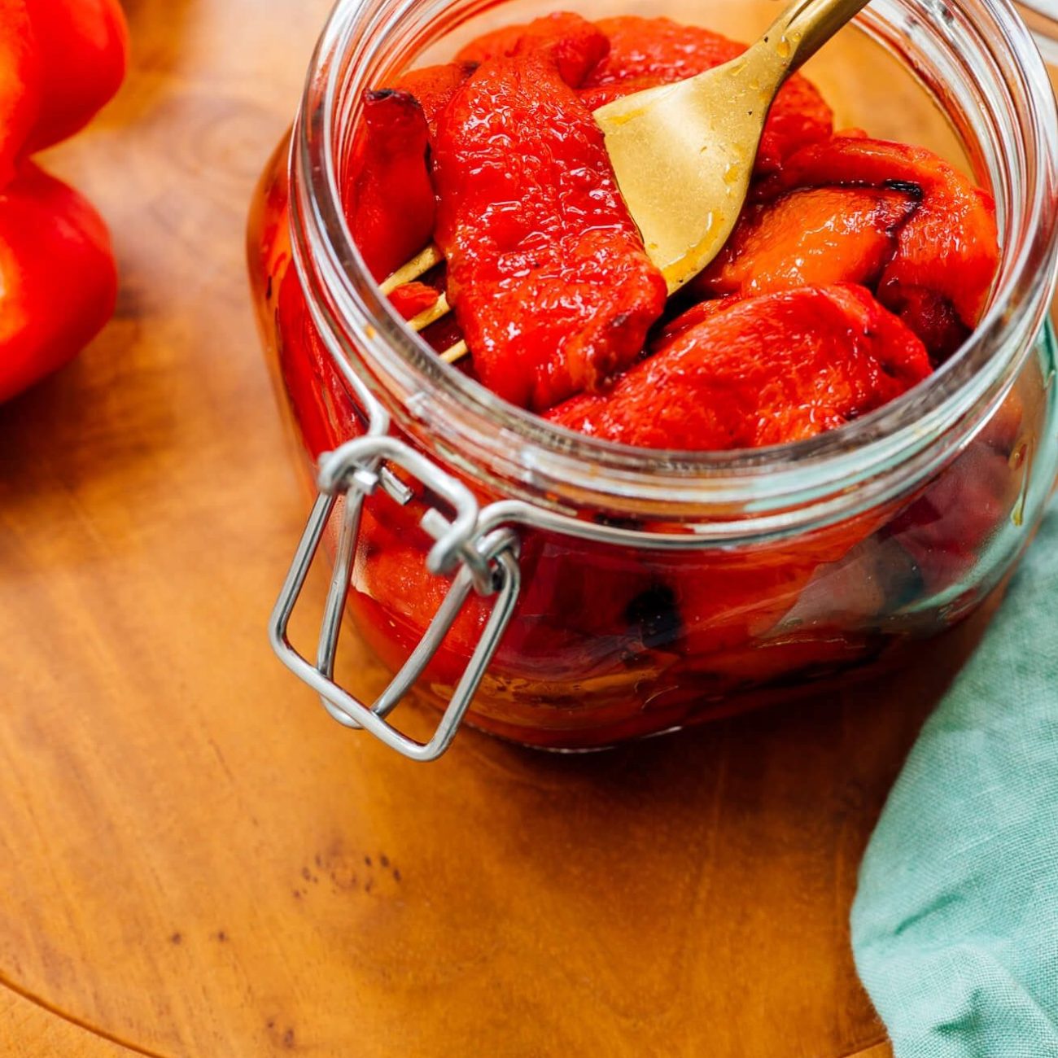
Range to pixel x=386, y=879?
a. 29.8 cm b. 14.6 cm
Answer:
a.
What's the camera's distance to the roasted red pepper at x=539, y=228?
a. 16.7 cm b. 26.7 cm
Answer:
b.
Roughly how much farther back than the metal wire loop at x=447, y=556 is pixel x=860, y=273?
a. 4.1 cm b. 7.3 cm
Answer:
a.
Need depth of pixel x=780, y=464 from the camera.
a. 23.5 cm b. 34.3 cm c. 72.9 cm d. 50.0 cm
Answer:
a.
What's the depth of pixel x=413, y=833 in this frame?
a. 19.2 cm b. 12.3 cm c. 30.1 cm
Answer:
c.
